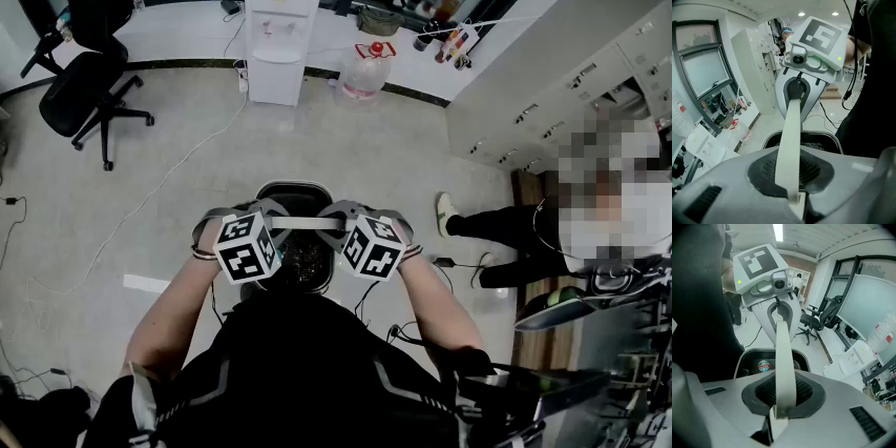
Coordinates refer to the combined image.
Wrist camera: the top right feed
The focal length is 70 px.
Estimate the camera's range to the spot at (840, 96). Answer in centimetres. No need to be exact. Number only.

159

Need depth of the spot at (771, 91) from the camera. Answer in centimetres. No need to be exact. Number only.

157

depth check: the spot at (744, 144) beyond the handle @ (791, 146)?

yes

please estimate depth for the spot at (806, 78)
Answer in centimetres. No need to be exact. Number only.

12

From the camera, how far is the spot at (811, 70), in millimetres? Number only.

106

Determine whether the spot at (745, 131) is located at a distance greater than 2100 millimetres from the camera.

no

